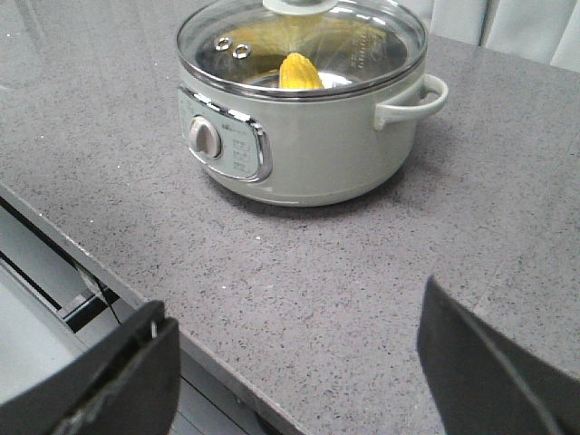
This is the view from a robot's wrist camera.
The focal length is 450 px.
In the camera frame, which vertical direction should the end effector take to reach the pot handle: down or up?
up
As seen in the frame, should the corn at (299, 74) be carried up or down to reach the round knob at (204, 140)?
down
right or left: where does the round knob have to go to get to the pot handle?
right
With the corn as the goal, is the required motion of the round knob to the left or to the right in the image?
right
